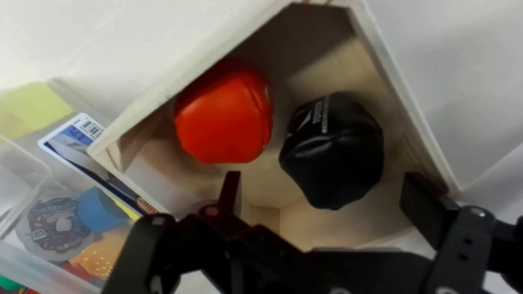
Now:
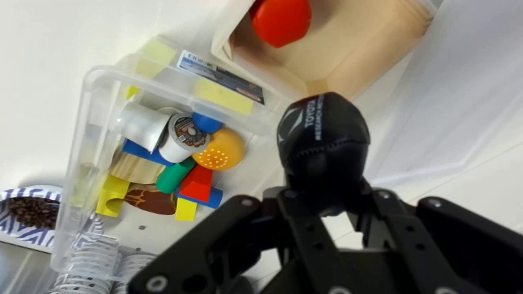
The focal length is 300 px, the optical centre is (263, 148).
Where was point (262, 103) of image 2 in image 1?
hidden
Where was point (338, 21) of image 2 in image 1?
hidden
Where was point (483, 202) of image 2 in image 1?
out of view
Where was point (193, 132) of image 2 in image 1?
[67, 226]
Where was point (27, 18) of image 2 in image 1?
out of view
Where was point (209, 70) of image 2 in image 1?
hidden
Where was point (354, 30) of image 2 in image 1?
hidden
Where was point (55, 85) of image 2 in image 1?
out of view
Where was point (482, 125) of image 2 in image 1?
out of view
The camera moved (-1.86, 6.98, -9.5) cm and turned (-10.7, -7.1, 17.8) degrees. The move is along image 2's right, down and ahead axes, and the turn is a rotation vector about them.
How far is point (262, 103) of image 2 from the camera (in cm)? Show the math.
In image 1: hidden, so can't triangulate
Depth by eye ≈ 28.7 cm
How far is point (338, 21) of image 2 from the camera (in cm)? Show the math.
In image 1: hidden, so can't triangulate
Depth by eye ≈ 28.7 cm
